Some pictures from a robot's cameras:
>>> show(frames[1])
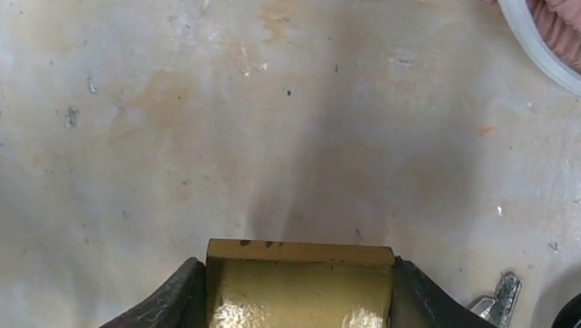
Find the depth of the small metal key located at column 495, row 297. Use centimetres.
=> Approximately 15 centimetres.
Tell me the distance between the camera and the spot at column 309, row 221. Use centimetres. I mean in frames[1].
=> The depth is 17 centimetres.
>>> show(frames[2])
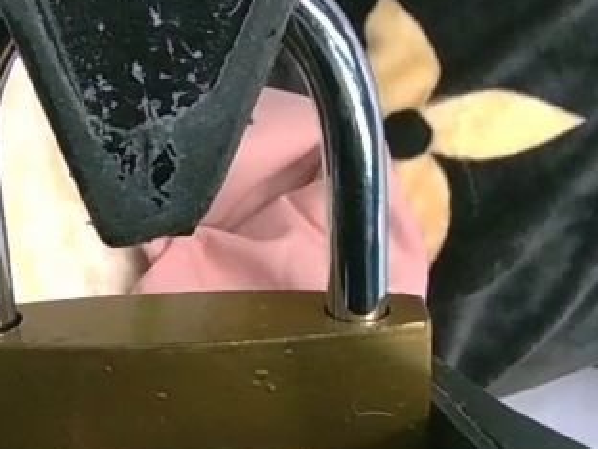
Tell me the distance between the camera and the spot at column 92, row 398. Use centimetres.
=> Close to 10 centimetres.
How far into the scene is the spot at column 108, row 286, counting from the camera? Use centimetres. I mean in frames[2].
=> Approximately 40 centimetres.
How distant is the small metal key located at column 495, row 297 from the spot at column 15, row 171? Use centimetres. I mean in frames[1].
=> Straight line: 18 centimetres.
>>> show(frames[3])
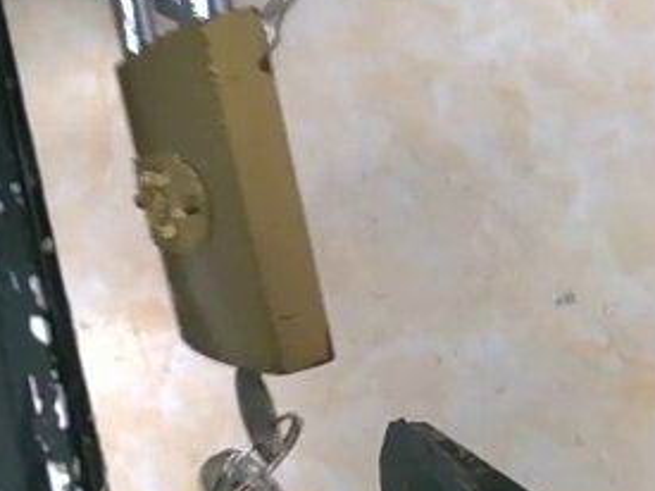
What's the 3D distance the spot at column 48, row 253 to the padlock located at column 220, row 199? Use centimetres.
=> That's roughly 26 centimetres.
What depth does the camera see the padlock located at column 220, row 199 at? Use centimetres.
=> Depth: 15 centimetres.
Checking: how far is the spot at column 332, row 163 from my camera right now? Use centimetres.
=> Around 39 centimetres.
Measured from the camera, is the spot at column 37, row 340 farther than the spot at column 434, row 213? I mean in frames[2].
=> nope
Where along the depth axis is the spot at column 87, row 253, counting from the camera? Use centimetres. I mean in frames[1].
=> Approximately 20 centimetres.
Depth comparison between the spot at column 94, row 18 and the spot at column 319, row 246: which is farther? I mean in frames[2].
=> The spot at column 319, row 246, by depth.
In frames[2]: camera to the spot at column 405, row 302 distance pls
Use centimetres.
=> Maybe 11 centimetres.
